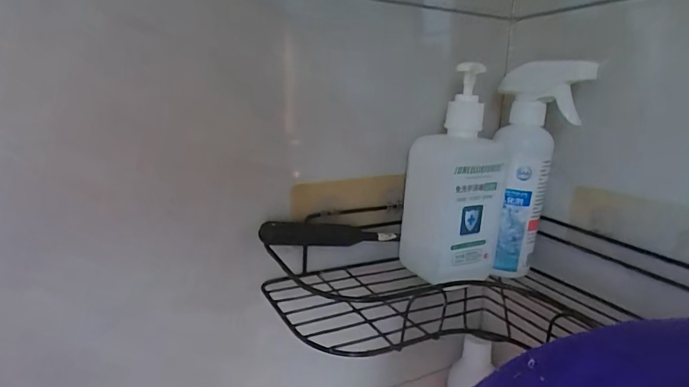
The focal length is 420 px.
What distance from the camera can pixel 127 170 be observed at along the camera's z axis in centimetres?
29.8

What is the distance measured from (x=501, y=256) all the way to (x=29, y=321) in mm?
387

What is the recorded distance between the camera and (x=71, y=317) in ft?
0.992

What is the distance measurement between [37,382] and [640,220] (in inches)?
19.23

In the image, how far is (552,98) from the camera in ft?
1.277

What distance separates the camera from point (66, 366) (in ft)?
1.002

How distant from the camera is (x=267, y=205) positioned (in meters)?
0.344

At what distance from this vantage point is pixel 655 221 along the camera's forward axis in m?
0.349

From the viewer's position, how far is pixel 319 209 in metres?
0.385

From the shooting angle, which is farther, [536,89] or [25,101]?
[536,89]

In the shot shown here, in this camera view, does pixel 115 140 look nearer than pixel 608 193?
Yes

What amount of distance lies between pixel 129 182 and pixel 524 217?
338 millimetres

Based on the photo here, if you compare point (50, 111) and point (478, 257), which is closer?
point (50, 111)

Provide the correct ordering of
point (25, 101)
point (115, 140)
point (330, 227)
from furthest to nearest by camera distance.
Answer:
point (330, 227)
point (115, 140)
point (25, 101)

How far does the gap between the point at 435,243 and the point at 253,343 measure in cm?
18.2

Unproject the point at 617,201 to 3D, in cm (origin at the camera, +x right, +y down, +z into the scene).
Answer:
(24.2, 0.7, 37.3)

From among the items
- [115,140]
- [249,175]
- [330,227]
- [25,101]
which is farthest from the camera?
[330,227]

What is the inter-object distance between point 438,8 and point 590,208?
0.244 metres

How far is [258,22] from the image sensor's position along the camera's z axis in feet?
0.980

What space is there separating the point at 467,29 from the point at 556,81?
17.9cm

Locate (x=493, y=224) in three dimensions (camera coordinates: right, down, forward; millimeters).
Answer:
(139, 29, 392)

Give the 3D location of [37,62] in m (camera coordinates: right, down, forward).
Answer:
(-0.191, -0.082, 0.262)

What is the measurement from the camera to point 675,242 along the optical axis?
33.7 cm
